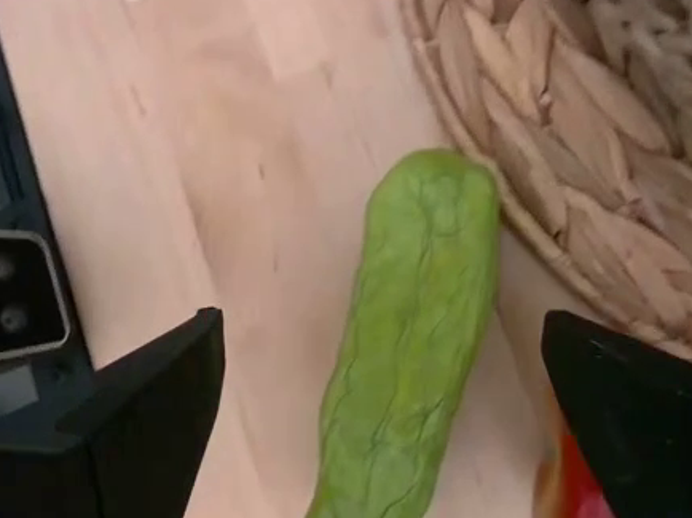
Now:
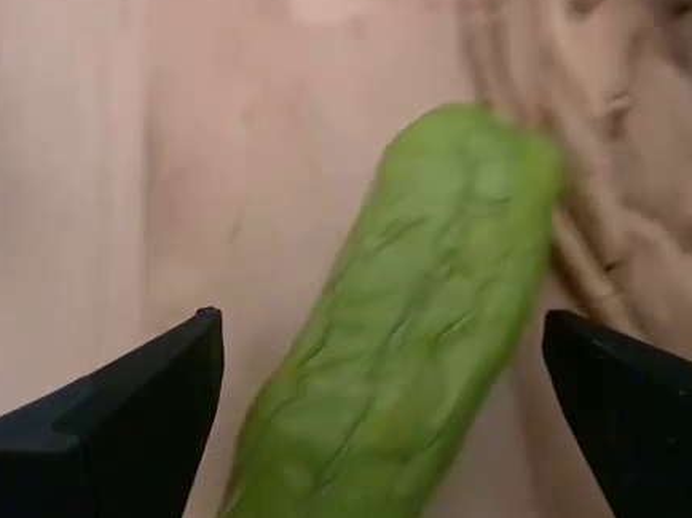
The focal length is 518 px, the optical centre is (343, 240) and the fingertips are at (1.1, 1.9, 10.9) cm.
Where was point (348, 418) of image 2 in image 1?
[385, 399]
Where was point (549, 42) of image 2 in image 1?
[479, 56]
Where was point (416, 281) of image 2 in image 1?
[408, 301]
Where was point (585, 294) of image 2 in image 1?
[544, 257]
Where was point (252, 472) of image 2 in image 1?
[333, 444]
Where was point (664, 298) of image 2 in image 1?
[596, 254]
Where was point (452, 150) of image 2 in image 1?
[412, 203]
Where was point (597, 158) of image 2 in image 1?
[533, 152]
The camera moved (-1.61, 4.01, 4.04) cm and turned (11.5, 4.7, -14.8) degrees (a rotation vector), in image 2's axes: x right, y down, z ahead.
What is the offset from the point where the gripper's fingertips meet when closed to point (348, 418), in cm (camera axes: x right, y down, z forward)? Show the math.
Match in image 1: (385, 399)
Lens distortion: small
Corrected for the turn = (385, 399) rotated by (-11.5, -4.7, 14.8) degrees = (285, 521)
Shift in y = 521 - 418 = 103 px
Pixels from centre = 521 - 240 = 281 px
Depth = (focal length × move down - pixels from centre × move ahead) / shift = (518 × 4.01 - 281 × 4.04) / 103 = (2077.18 - 1135.24) / 103 = 941.94 / 103 = 9.1 cm
Right of the camera = (x - centre x) × depth / focal length = (348 - 343) × 9.1 / 518 = 0.1 cm
Down from the camera = (y - centre y) × depth / focal length = (418 - 240) × 9.1 / 518 = 3.1 cm
Offset = (right, down, depth) - fingertips = (0.1, 3.1, 9.1) - (1.1, 1.9, 10.9) = (-1.0, 1.2, -1.8) cm
If I closed now, would that point be between the fingertips? yes
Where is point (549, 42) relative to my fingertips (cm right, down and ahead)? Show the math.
Match in image 1: (479, 56)
Lens distortion: small
Corrected for the turn = (479, 56) rotated by (-11.5, -4.7, 14.8) degrees = (457, 200)
Shift in y = 200 - 42 = 158 px
Pixels from centre = 200 - 240 = -40 px
Depth = (focal length × move down - pixels from centre × move ahead) / shift = (518 × 4.01 - (-40) × 4.04) / 158 = (2077.18 - (-161.6)) / 158 = 2238.78 / 158 = 14.2 cm
Right of the camera = (x - centre x) × depth / focal length = (549 - 343) × 14.2 / 518 = 5.6 cm
Down from the camera = (y - centre y) × depth / focal length = (42 - 240) × 14.2 / 518 = -5.4 cm
Offset = (right, down, depth) - fingertips = (5.6, -5.4, 14.2) - (1.1, 1.9, 10.9) = (4.5, -7.3, 3.3) cm
If I closed now, would that point be between the fingertips? no
